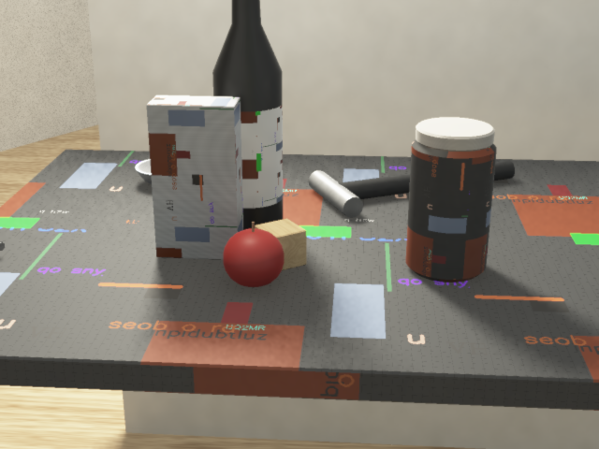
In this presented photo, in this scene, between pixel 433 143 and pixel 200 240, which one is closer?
pixel 433 143

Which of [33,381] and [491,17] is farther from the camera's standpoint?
[491,17]

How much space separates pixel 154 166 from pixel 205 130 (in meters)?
0.07

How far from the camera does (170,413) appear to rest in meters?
1.72

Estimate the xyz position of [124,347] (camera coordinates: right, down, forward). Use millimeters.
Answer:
(-153, 108, 749)

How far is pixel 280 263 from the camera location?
0.85m

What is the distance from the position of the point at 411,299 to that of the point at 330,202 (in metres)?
0.26

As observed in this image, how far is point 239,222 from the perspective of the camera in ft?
3.01

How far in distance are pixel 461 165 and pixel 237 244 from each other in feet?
0.75

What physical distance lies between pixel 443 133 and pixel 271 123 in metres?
0.20

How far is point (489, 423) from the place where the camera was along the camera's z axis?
1674mm

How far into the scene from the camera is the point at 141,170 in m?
1.16

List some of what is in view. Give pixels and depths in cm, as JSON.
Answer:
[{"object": "box", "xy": [195, 174], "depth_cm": 88.9}]

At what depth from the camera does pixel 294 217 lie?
104.1 cm

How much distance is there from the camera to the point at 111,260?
36.30 inches

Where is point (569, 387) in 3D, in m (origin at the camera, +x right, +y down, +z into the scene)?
(0.222, 0.134, 0.704)

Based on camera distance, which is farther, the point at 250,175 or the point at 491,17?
the point at 491,17

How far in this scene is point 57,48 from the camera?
12.094 ft
